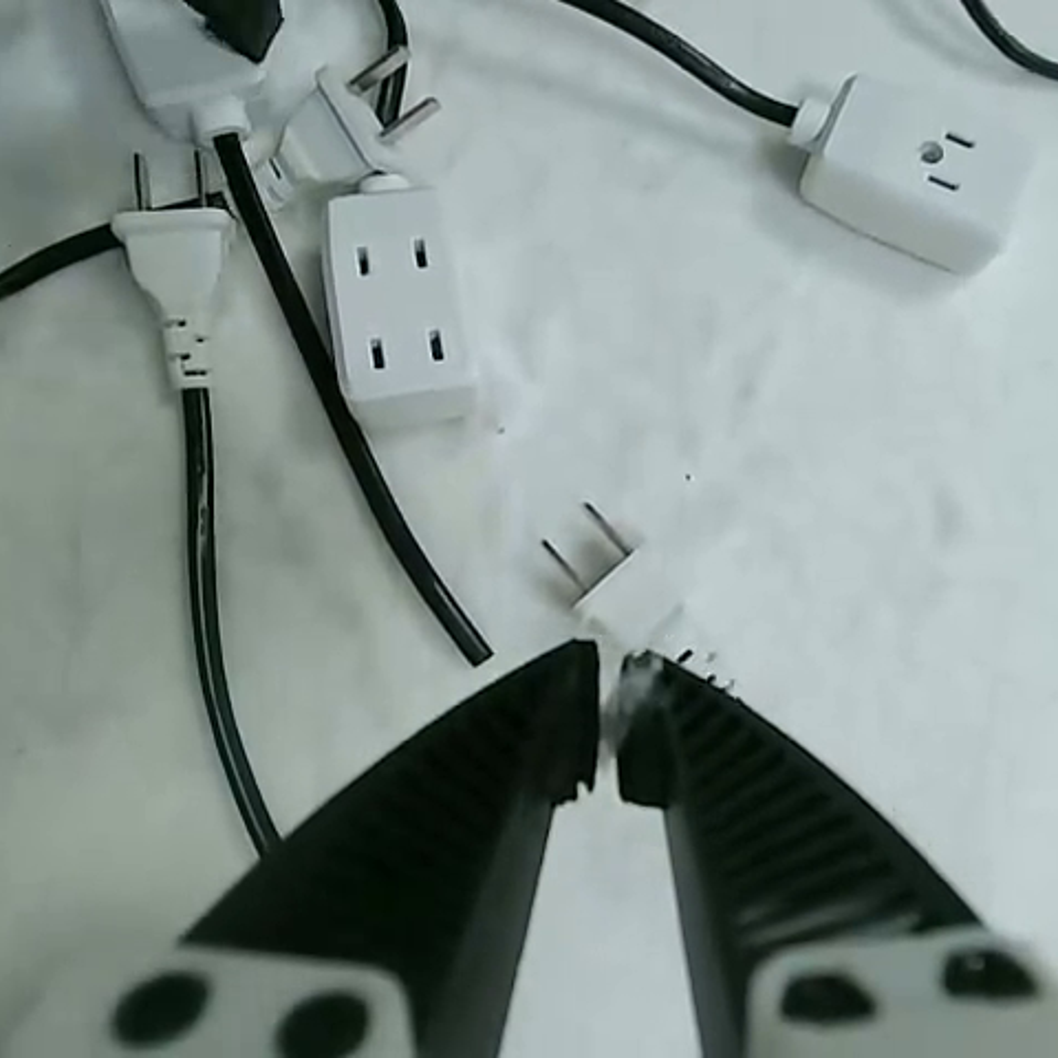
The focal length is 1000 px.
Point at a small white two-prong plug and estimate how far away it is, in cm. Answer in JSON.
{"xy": [177, 247], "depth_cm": 22.1}
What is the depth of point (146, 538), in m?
0.214
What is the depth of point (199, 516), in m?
0.212
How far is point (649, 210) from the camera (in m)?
0.239
